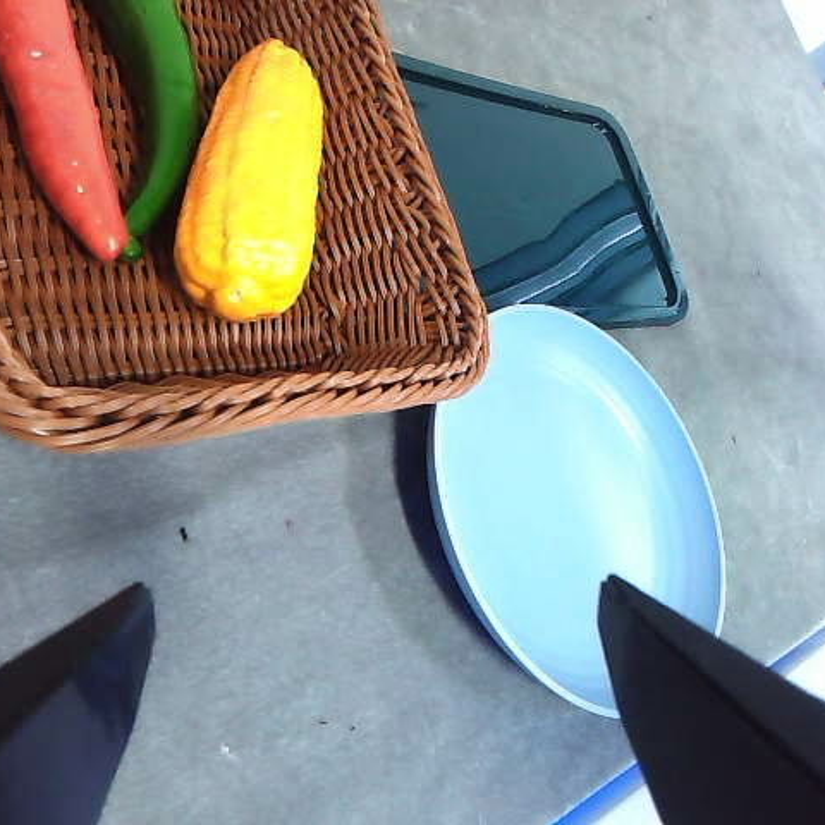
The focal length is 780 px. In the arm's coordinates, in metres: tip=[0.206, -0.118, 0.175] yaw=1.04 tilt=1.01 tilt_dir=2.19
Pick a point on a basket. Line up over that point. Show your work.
Basket: at (81, 353)
Going straight down, the gripper lands at: (98, 733)
Error right in the image ≈ -0.032 m
Error up in the image ≈ 0.118 m
Image right, in the arm's axes = (cos(yaw), sin(yaw)) = (cos(1.04), sin(1.04)) = (0.506, 0.862)
Image up, in the arm's axes = (-sin(yaw), cos(yaw)) = (-0.862, 0.506)
Move = error right · image right + error up · image up = -0.032 · (0.506, 0.862) + 0.118 · (-0.862, 0.506) = (-0.118, 0.032) m
Goal = tip + move = (0.206, -0.118) + (-0.118, 0.032) = (0.088, -0.086) m
Length of the move = √((-0.118)² + 0.032²) = 0.122 m
Lined up before moving (within 0.02 m)? 0.122 ≥ 0.02, so no
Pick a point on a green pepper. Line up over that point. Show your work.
Green pepper: at (146, 35)
Going straight down, the gripper lands at: (98, 733)
Error right in the image ≈ -0.040 m, after correcting for the viewing angle (in raw pixels, the point is right of the landing spot)
Error up in the image ≈ 0.238 m
Image right, in the arm's axes = (cos(yaw), sin(yaw)) = (cos(1.04), sin(1.04)) = (0.506, 0.862)
Image up, in the arm's axes = (-sin(yaw), cos(yaw)) = (-0.862, 0.506)
Move = error right · image right + error up · image up = -0.040 · (0.506, 0.862) + 0.238 · (-0.862, 0.506) = (-0.225, 0.086) m
Goal = tip + move = (0.206, -0.118) + (-0.225, 0.086) = (-0.019, -0.032) m
Length of the move = √((-0.225)² + 0.086²) = 0.241 m
Lined up before moving (within 0.02 m)? 0.241 ≥ 0.02, so no
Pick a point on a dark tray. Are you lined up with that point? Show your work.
Dark tray: at (543, 181)
Going straight down, the gripper lands at: (98, 733)
Error right in the image ≈ 0.211 m
Error up in the image ≈ 0.335 m
Image right, in the arm's axes = (cos(yaw), sin(yaw)) = (cos(1.04), sin(1.04)) = (0.506, 0.862)
Image up, in the arm's axes = (-sin(yaw), cos(yaw)) = (-0.862, 0.506)
Move = error right · image right + error up · image up = 0.211 · (0.506, 0.862) + 0.335 · (-0.862, 0.506) = (-0.182, 0.351) m
Goal = tip + move = (0.206, -0.118) + (-0.182, 0.351) = (0.024, 0.233) m
Length of the move = √((-0.182)² + 0.351²) = 0.395 m
Lined up (within 0.02 m)? 0.395 ≥ 0.02, so no
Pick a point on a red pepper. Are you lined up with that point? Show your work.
Red pepper: at (28, 35)
Going straight down, the gripper lands at: (98, 733)
Error right in the image ≈ -0.076 m
Error up in the image ≈ 0.207 m
Image right, in the arm's axes = (cos(yaw), sin(yaw)) = (cos(1.04), sin(1.04)) = (0.506, 0.862)
Image up, in the arm's axes = (-sin(yaw), cos(yaw)) = (-0.862, 0.506)
Move = error right · image right + error up · image up = -0.076 · (0.506, 0.862) + 0.207 · (-0.862, 0.506) = (-0.217, 0.039) m
Goal = tip + move = (0.206, -0.118) + (-0.217, 0.039) = (-0.011, -0.079) m
Length of the move = √((-0.217)² + 0.039²) = 0.220 m
Lined up (within 0.02 m)? 0.220 ≥ 0.02, so no
